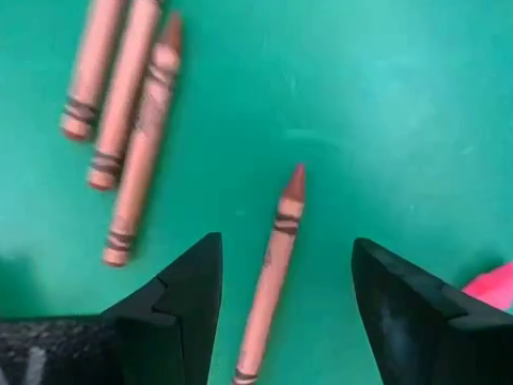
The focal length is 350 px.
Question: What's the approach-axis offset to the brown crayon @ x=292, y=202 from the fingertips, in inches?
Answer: That'd be 0.6 inches.

